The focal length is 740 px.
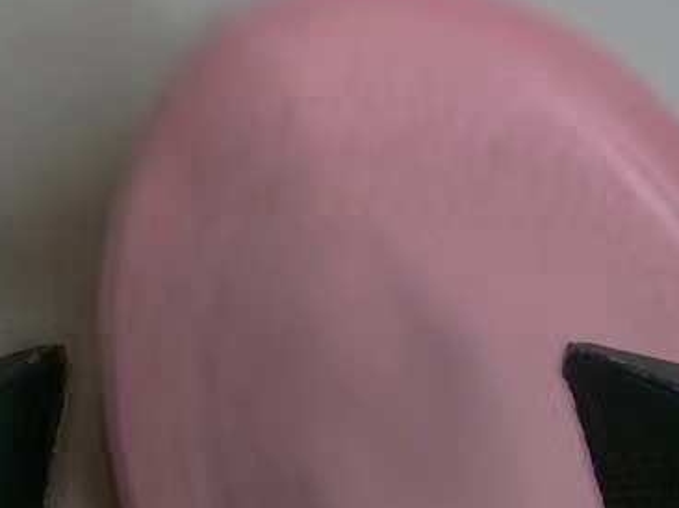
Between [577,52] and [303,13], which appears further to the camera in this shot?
[577,52]

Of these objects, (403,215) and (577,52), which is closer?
(403,215)

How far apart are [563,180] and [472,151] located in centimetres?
3.5

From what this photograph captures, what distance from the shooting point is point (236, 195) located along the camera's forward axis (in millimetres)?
136

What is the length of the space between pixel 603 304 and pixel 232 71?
0.365 feet

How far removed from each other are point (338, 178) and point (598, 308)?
81mm

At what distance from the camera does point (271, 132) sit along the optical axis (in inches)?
5.92

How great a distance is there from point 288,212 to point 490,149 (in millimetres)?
74

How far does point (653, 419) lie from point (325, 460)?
0.056 meters

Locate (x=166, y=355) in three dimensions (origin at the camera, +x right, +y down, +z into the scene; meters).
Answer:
(-0.027, 0.016, 0.111)

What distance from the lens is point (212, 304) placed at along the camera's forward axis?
0.122m

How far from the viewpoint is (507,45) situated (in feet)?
0.737

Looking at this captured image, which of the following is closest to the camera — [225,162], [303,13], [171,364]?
[171,364]

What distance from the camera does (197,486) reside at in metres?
0.104

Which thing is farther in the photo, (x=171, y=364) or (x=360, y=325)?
(x=360, y=325)

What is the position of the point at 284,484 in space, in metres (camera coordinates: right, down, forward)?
(-0.009, 0.037, 0.115)

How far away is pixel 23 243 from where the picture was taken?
106mm

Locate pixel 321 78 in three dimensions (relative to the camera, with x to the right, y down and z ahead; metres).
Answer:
(-0.004, -0.039, 0.168)

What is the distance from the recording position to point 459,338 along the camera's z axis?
0.510 ft

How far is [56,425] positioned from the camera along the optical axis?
0.289 feet

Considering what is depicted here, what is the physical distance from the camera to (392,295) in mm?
150

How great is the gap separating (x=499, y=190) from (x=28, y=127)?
0.383 feet

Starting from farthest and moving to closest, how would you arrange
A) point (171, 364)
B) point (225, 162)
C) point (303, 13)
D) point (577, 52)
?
point (577, 52) → point (303, 13) → point (225, 162) → point (171, 364)
